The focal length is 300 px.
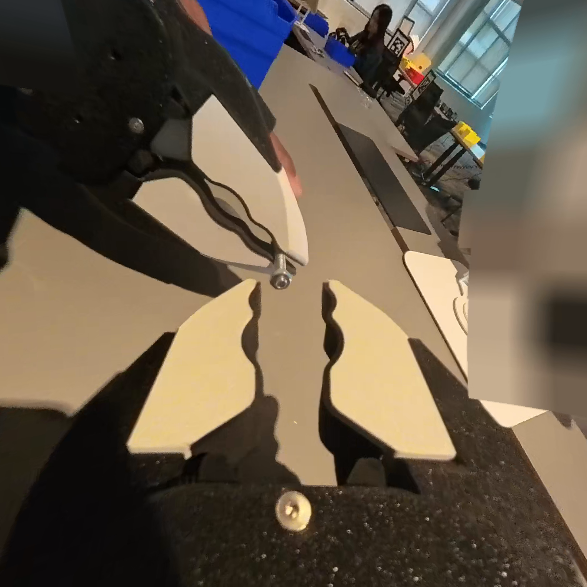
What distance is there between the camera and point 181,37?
0.381 ft

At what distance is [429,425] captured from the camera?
65 millimetres

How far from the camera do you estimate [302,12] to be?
3033 millimetres

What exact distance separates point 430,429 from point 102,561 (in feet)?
0.204

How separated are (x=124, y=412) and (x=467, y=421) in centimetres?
7.7

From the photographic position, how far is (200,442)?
2.44 inches

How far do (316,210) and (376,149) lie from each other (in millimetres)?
325

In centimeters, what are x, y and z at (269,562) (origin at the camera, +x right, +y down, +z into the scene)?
(-0.3, 3.9, 4.2)

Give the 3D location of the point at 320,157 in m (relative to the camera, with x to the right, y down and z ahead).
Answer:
(0.040, -0.192, 0.432)

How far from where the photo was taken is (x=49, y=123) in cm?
12.8

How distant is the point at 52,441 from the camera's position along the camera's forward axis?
12.7cm

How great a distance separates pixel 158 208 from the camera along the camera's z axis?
0.150 metres

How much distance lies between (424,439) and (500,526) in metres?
0.017

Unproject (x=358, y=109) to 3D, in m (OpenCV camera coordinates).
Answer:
(0.147, -0.410, 0.681)

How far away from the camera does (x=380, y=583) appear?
40 millimetres

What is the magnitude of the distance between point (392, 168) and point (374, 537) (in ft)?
2.021

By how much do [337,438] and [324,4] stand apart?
235.57 inches

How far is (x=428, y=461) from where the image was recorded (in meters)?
0.059
